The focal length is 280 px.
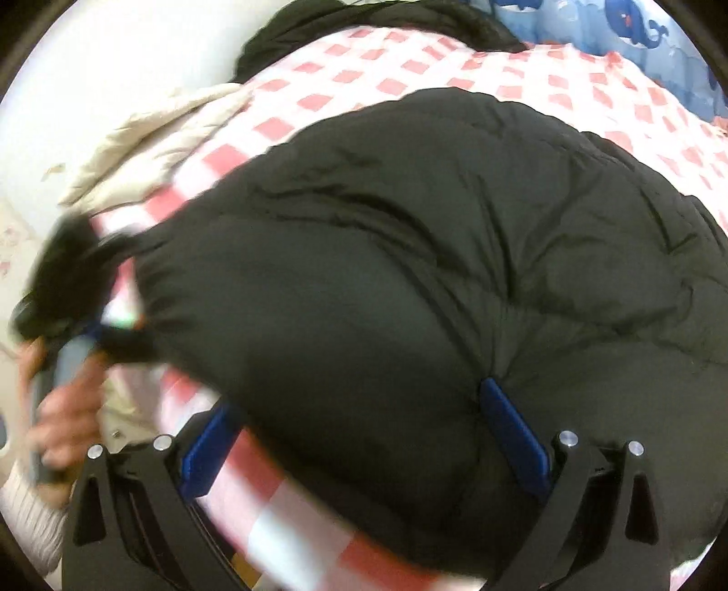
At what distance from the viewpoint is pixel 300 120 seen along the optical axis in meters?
0.436

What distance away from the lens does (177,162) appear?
301 mm

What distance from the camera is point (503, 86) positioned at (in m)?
0.425

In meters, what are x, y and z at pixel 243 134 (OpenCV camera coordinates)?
(-0.212, -0.297, 0.386)

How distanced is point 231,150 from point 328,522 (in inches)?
19.26

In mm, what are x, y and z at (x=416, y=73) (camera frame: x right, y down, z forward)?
(118, -539, 477)

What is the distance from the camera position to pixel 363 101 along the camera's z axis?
0.455m

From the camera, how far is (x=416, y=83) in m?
0.467

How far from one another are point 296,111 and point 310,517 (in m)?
0.605

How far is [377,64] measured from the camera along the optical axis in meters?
0.487

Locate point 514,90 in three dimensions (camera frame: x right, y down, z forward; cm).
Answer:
(32.7, -46.9, 41.0)

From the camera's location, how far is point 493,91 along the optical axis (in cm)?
42.7

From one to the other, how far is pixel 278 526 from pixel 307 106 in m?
0.630

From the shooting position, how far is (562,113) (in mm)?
341

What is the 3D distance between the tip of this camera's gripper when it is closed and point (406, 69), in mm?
695

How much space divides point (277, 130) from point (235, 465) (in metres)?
0.501

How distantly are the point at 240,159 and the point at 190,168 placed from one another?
82 mm

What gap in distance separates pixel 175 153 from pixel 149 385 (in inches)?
12.63

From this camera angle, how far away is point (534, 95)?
0.386 meters
